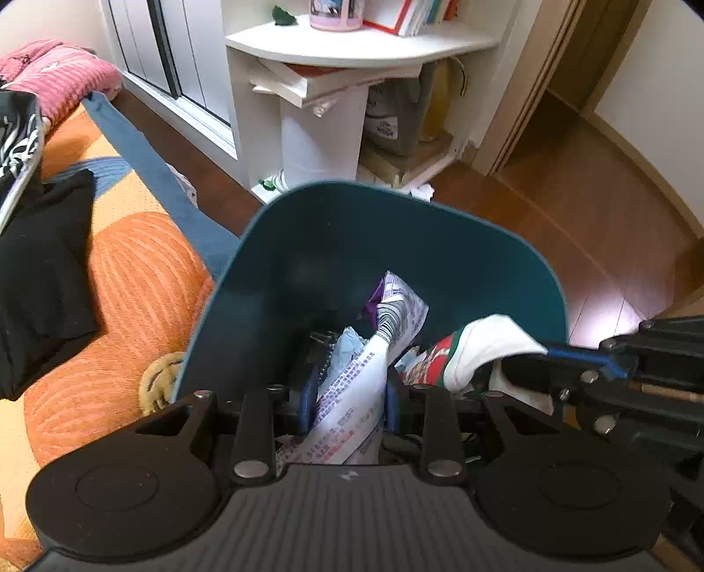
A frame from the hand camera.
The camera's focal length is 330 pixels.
Of point (537, 324) and point (603, 300), is the latter farther from the camera?
yes
Tell me the distance between the camera and point (186, 338).
about 24.9 centimetres
Taking depth into account, what's the distance between point (445, 26) and point (434, 50)?
about 18.8 centimetres
